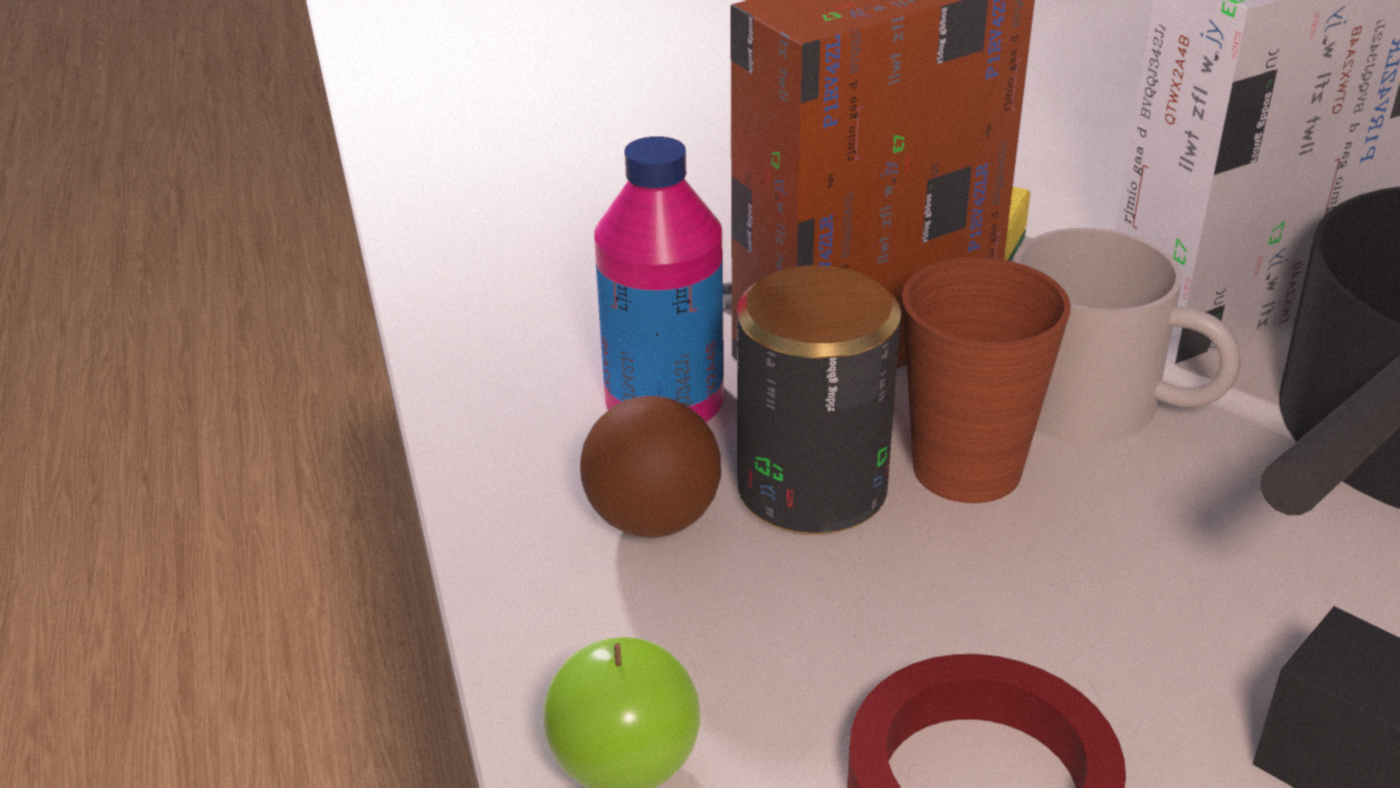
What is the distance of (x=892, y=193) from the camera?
754 mm

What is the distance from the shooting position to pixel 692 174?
39.97 inches

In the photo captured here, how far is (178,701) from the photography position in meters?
1.636

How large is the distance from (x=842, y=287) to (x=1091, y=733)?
0.743ft

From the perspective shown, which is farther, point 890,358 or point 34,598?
point 34,598

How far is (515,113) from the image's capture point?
3.601 ft

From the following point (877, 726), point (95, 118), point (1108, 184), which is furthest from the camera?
point (95, 118)

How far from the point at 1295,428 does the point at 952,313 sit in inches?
7.54

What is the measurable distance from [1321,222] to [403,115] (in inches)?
25.28

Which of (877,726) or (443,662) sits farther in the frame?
(443,662)

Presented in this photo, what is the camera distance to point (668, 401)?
2.281 feet

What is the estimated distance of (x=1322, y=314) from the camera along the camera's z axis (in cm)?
72.5

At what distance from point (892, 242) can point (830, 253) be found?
0.040m

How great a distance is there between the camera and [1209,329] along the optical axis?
28.86 inches

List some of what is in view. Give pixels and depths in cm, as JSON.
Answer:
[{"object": "box", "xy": [872, 135], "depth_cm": 72.6}, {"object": "ball", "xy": [650, 466], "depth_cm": 67.2}]

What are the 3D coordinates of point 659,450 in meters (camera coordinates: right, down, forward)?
(-0.018, 0.025, 0.673)

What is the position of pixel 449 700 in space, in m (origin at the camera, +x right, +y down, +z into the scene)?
(-0.273, 0.334, 1.630)

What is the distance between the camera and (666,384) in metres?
0.763
